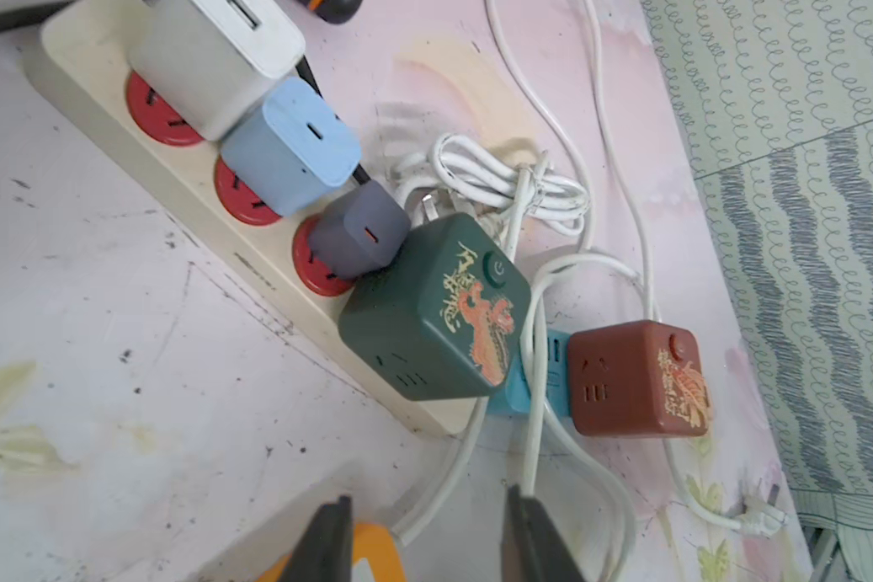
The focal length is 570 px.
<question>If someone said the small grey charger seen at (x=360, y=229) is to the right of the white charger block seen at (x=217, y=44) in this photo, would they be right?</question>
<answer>yes</answer>
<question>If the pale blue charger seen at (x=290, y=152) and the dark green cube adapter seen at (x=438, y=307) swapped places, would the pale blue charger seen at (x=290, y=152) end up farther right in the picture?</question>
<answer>yes</answer>
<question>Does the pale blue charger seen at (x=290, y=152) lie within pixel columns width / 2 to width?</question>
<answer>no</answer>
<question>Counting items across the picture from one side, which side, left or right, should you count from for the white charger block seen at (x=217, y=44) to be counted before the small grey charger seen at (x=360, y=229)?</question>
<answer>left</answer>
